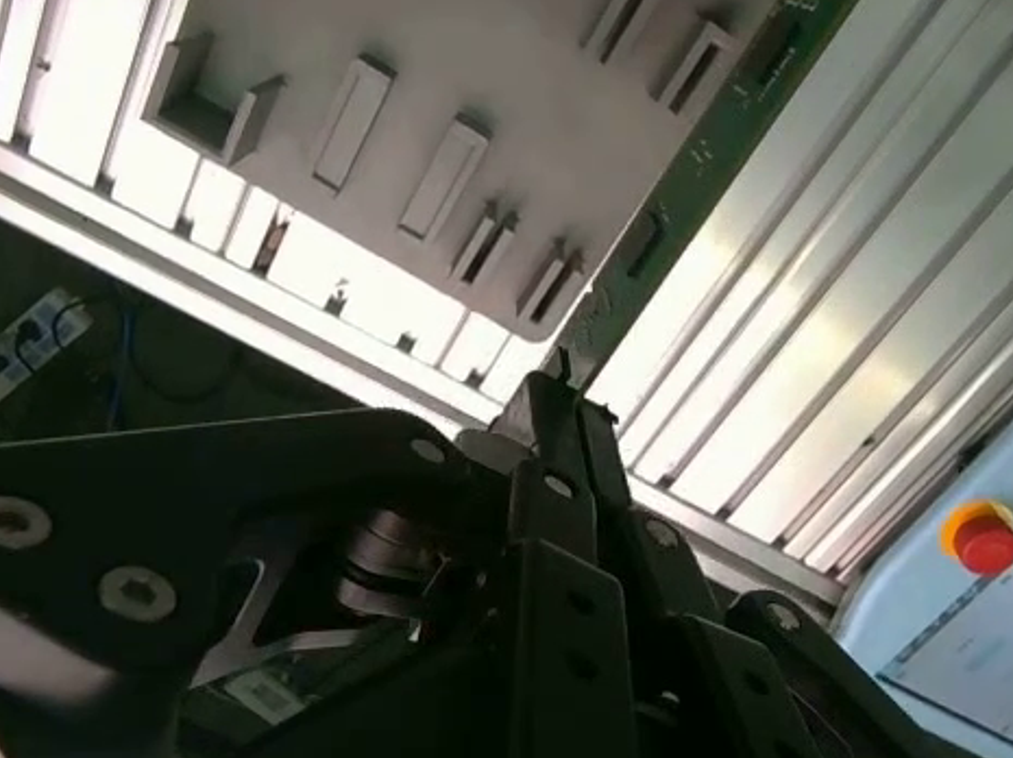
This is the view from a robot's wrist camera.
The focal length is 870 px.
Measured across, the red button located at (987,545) comes to 3.1 cm.
Of the red button located at (987,545) and the narrow green board located at (726,136), nearest the camera position is the narrow green board.
